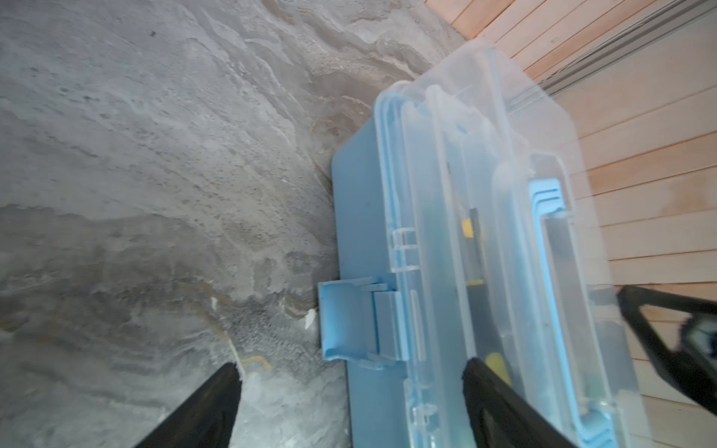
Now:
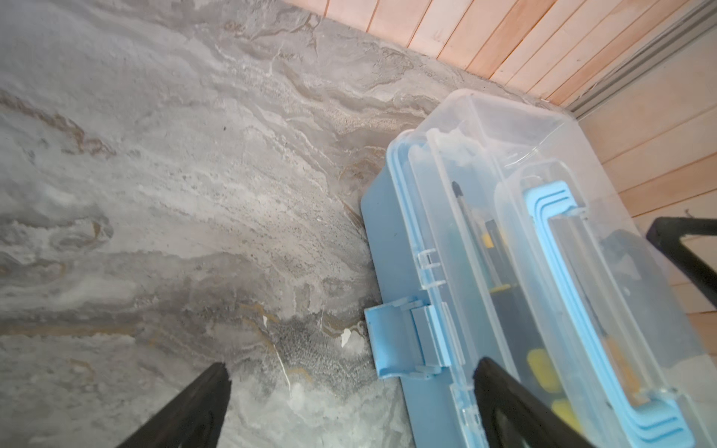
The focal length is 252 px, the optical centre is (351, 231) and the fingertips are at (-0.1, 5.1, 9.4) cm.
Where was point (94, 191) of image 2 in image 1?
out of view
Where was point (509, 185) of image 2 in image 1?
[514, 169]
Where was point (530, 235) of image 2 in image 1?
[523, 231]
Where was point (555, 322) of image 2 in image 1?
[534, 330]
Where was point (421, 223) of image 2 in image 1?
[402, 196]
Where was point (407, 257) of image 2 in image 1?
[379, 233]
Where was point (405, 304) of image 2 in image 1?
[367, 285]
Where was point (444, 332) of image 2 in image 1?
[407, 323]
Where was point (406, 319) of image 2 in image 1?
[365, 301]
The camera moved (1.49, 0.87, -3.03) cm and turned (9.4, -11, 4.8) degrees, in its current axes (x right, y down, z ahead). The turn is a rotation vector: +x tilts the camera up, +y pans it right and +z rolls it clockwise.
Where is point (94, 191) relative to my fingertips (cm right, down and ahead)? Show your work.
Match in image 1: out of view, so can't triangulate
Depth: about 16.7 cm
Right of the camera: about -17.1 cm
Down from the camera: about -2.5 cm
Offset = (right, down, depth) - fingertips = (-17.1, -2.5, 16.7) - (-0.1, 5.1, 9.4) = (-17.0, -7.6, 7.3) cm
Would closing now pinch that exact spot? no
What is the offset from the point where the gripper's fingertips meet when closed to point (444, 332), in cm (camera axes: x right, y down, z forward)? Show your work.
Match in image 1: (407, 323)
Lens distortion: small
Corrected for the turn = (407, 323) rotated by (-9.4, 11, -4.8) degrees = (479, 374)
Disparity in y = 374 - 332 = 42 px
Pixels from centre = 374 - 231 = 143 px
Depth = (focal length * move down - pixels from centre * move ahead) / disparity = (252 * 0.87 - 143 * (-3.03)) / 42 = (219.24 - (-433.29)) / 42 = 652.53 / 42 = 15.5 cm
Right of the camera: about 5.7 cm
Down from the camera: about 5.8 cm
Offset = (right, down, depth) - fingertips = (5.7, 5.8, 15.5) - (-0.1, 5.1, 9.4) = (5.8, 0.7, 6.1) cm
Would closing now pinch that exact spot? no
